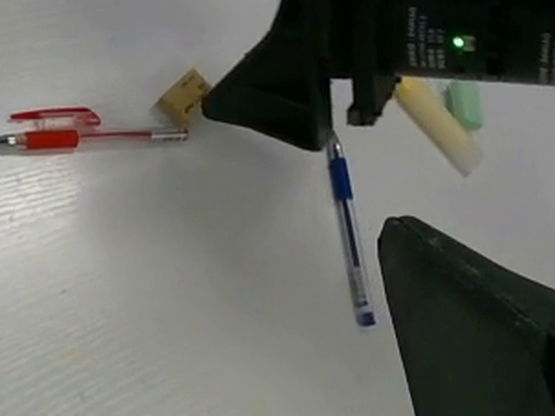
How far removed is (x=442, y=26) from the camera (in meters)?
0.327

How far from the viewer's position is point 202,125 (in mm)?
451

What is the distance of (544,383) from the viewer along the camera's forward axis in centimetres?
8.4

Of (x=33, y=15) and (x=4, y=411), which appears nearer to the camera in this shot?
(x=4, y=411)

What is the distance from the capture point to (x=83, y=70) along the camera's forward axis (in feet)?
1.368

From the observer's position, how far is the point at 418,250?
13.0 cm

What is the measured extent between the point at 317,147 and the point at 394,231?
22.4 centimetres

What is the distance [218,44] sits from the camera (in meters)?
0.480

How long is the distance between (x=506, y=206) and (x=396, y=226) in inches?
18.15

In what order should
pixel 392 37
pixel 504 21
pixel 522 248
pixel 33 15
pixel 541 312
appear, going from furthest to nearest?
pixel 522 248, pixel 33 15, pixel 392 37, pixel 504 21, pixel 541 312

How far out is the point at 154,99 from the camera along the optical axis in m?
0.438

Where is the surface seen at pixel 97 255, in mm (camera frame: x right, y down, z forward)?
(-98, 26, 385)

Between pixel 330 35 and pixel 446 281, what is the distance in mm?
235

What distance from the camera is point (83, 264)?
14.88 inches

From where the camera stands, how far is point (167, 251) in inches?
16.09

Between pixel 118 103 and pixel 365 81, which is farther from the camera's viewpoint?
pixel 118 103

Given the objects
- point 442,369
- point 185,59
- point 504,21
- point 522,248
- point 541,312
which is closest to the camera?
point 541,312

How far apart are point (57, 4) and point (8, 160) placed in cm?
11.1

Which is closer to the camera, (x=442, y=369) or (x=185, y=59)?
(x=442, y=369)

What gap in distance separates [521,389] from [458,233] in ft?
1.507

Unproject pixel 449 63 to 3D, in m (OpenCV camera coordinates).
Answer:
(0.079, -0.067, 0.337)

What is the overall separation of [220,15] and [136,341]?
23.5 centimetres

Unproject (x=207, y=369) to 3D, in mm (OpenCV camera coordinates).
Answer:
(-39, 88, 397)
